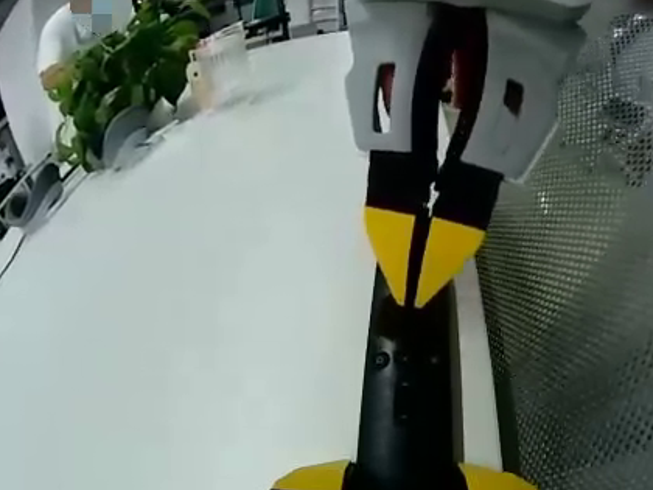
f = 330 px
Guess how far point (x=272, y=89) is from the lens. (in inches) ~21.8 in
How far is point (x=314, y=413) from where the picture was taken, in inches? ~5.8 in
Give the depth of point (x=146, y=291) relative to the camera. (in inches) ~9.4 in
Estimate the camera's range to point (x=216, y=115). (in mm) ~514 mm
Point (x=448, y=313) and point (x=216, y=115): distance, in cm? ~50.9 cm
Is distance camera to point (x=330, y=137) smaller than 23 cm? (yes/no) no
